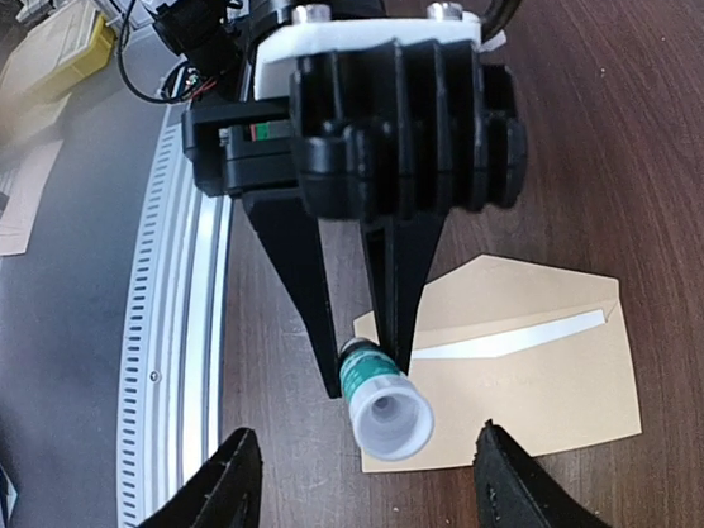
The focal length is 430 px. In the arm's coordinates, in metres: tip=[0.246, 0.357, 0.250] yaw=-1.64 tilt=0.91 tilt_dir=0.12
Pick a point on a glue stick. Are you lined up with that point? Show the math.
Glue stick: pixel (393, 417)
Going straight down, the gripper lands at: (373, 450)
Error right in the image ≈ 0.005 m
Error up in the image ≈ 0.008 m
Image right, in the arm's axes = (cos(yaw), sin(yaw)) = (cos(-1.64), sin(-1.64)) = (-0.069, -0.998)
Image up, in the arm's axes = (-sin(yaw), cos(yaw)) = (0.998, -0.069)
Move = error right · image right + error up · image up = 0.005 · (-0.069, -0.998) + 0.008 · (0.998, -0.069) = (0.008, -0.006) m
New position = tip + move = (0.246, 0.357) + (0.008, -0.006) = (0.254, 0.351) m
Length of the move = √(0.008² + (-0.006)²) = 0.010 m
Lined up (within 0.02 m)? 0.010 < 0.02, so yes
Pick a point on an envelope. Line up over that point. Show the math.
Envelope: pixel (559, 389)
Going straight down, the gripper lands at: (373, 450)
Error right in the image ≈ 0.092 m
Error up in the image ≈ 0.022 m
Image right, in the arm's axes = (cos(yaw), sin(yaw)) = (cos(-1.64), sin(-1.64)) = (-0.069, -0.998)
Image up, in the arm's axes = (-sin(yaw), cos(yaw)) = (0.998, -0.069)
Move = error right · image right + error up · image up = 0.092 · (-0.069, -0.998) + 0.022 · (0.998, -0.069) = (0.016, -0.093) m
New position = tip + move = (0.246, 0.357) + (0.016, -0.093) = (0.262, 0.264) m
Length of the move = √(0.016² + (-0.093)²) = 0.094 m
Lined up already (within 0.02 m)? 0.094 ≥ 0.02, so no
